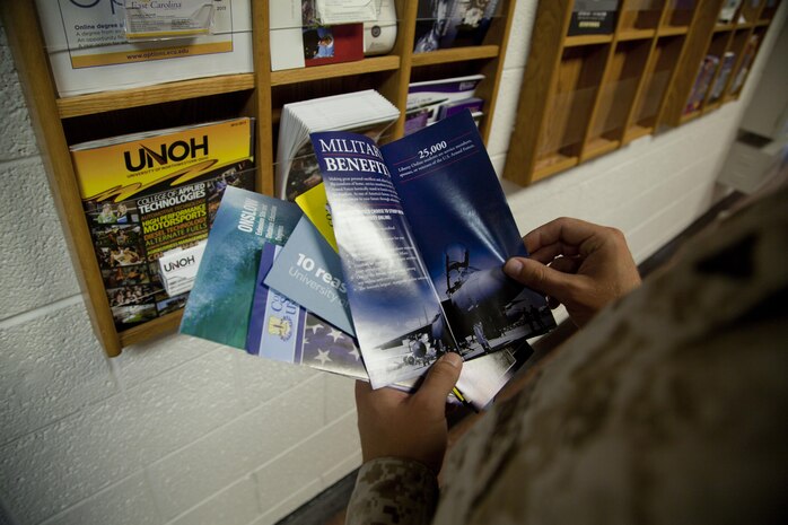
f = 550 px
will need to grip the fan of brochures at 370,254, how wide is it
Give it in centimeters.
It measures about 32.7 centimeters.
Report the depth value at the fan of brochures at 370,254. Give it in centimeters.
I'd estimate 51.9 centimeters.
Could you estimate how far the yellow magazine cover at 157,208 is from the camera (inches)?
The camera is 23.7 inches from the yellow magazine cover at 157,208.
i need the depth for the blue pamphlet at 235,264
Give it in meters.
It's roughly 0.519 meters from the lens.
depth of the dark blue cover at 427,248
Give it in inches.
Approximately 22.4 inches.
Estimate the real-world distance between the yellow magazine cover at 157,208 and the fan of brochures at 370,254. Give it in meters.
approx 0.255 meters
